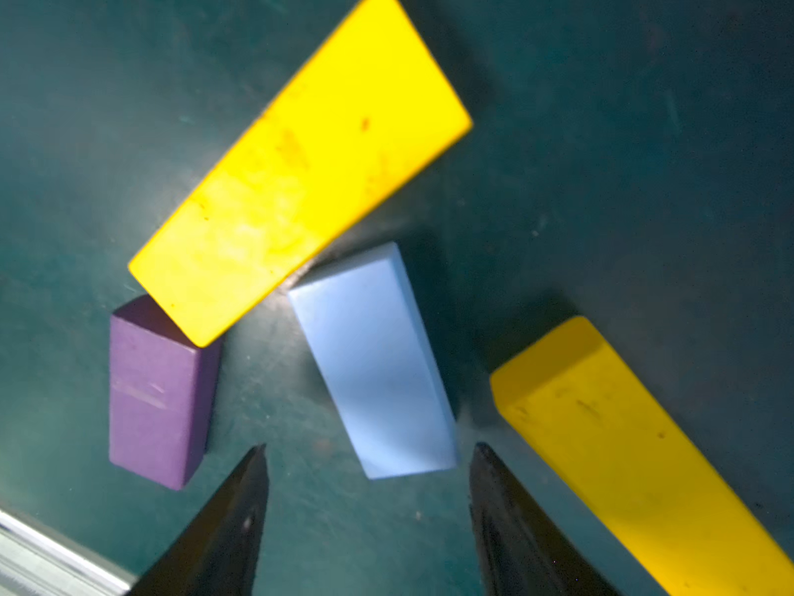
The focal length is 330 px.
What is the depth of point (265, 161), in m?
0.077
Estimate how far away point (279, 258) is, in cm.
8.3
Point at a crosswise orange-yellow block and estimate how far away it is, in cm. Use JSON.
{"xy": [369, 112], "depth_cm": 7.0}
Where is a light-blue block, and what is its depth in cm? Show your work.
Location: (353, 301)
Edges: (327, 386), (431, 351)
Size in pixels = sqrt((431 - 327)^2 + (386 - 351)^2) = 110 px
True size ≈ 2.9 cm
Depth = focal length * true size / size in pixels = 330 * 2.9 / 110 = 8.7 cm
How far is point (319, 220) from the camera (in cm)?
7.8
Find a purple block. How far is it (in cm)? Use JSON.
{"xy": [164, 373], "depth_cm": 10.2}
